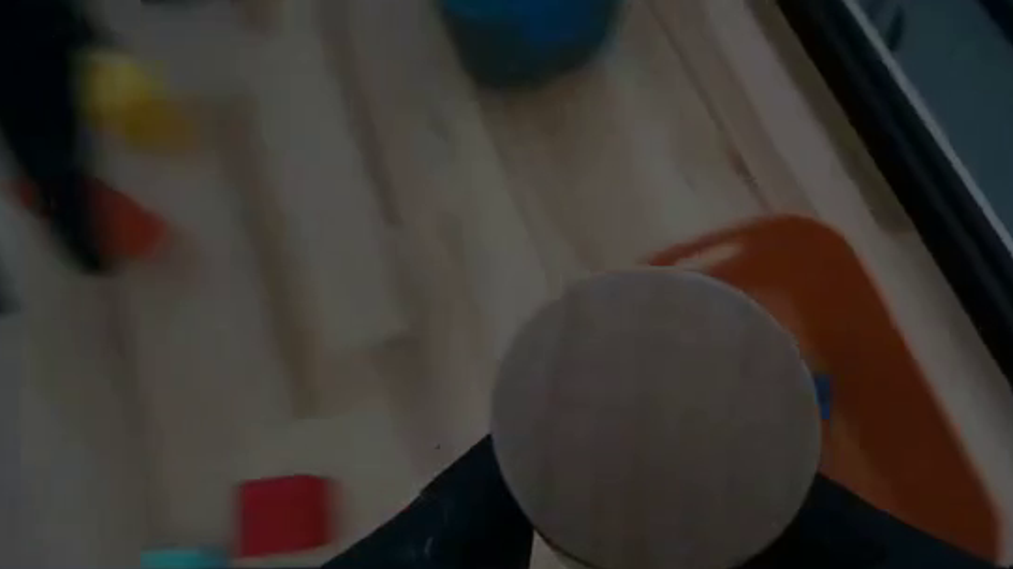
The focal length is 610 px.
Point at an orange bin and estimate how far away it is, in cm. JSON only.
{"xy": [894, 455], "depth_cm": 24.6}
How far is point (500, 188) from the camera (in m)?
0.319
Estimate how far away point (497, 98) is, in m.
0.335
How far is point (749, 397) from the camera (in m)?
0.067
